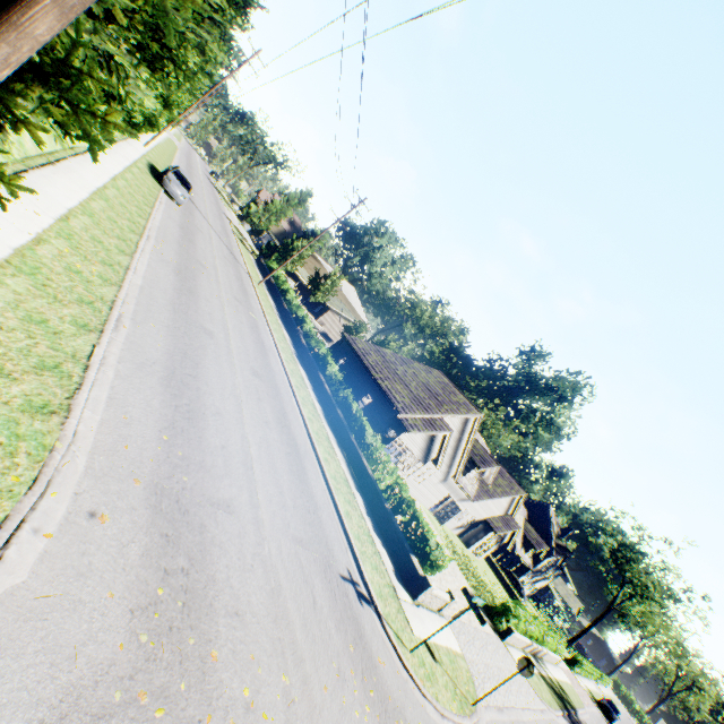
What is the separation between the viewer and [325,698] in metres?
6.32

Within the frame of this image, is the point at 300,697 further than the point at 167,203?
No

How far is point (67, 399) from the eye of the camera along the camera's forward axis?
225 inches

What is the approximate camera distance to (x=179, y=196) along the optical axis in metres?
24.0

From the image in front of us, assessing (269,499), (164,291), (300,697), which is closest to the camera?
(300,697)

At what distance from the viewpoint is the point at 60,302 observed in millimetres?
7164

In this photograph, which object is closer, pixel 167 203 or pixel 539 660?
pixel 167 203

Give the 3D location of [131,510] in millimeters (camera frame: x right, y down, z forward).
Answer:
(-3510, 2268, 5520)

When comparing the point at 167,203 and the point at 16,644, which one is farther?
the point at 167,203

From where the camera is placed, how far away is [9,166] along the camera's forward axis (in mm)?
8938

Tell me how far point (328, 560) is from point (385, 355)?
2013 cm

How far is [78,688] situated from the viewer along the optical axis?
3598mm

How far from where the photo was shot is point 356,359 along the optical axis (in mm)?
27719

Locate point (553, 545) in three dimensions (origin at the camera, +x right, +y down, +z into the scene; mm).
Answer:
(26468, 25375, 49969)

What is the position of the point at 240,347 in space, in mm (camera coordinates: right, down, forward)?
(-5249, -610, 15625)

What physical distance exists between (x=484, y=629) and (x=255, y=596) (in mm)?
18754

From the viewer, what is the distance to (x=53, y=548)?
4.24m

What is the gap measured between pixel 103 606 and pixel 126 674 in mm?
769

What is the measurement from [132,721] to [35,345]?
5.41m

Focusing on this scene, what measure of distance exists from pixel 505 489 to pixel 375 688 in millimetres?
30104

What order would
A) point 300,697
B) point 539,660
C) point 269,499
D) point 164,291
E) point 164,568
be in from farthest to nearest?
point 539,660, point 164,291, point 269,499, point 300,697, point 164,568

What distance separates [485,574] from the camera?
34219mm

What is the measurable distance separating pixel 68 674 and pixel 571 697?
3999 centimetres
